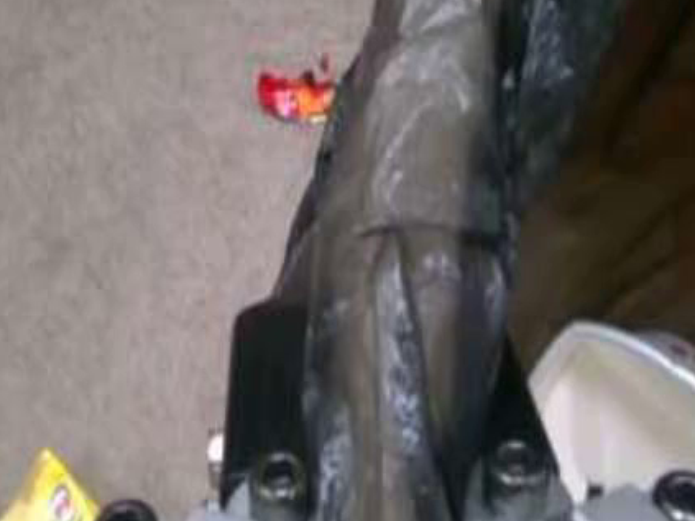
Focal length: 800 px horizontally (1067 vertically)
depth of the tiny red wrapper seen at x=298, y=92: 71 cm
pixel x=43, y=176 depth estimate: 64 cm
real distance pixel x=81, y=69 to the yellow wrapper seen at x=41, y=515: 35 cm
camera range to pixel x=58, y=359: 55 cm
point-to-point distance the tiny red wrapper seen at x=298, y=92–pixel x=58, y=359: 28 cm
